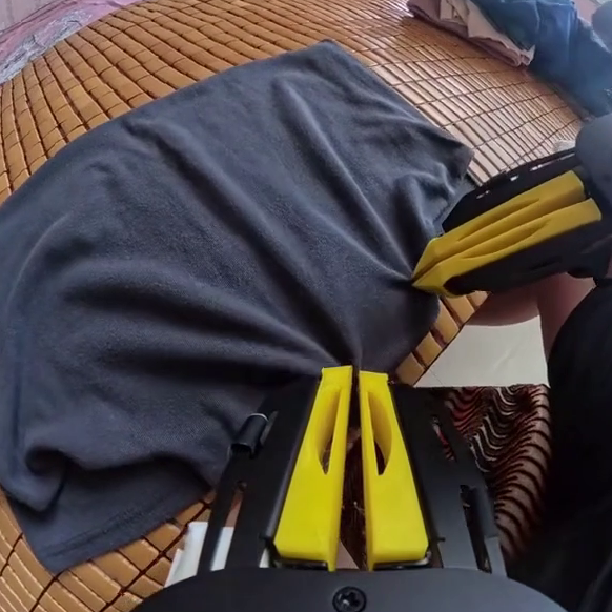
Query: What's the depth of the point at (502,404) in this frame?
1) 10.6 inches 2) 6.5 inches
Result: 1) 10.6 inches
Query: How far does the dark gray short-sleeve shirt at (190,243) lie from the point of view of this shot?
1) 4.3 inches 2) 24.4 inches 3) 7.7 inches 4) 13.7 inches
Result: 3) 7.7 inches
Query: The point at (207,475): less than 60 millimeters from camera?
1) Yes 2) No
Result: 2) No
